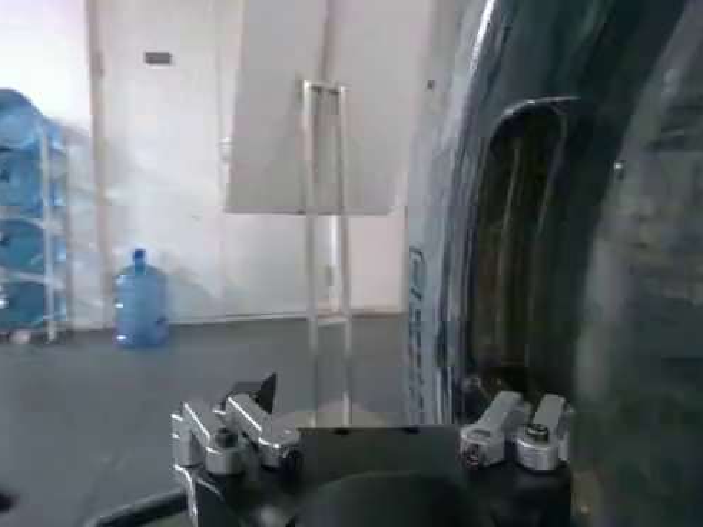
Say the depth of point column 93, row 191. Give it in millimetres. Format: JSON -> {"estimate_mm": 2938}
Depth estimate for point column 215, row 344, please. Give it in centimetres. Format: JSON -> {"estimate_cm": 257.5}
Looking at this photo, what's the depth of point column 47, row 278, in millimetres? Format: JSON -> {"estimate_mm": 2545}
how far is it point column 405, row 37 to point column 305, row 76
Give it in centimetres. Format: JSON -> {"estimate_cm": 33.1}
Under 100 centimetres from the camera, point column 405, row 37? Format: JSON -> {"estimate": false}
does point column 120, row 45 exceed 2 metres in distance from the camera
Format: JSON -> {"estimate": true}
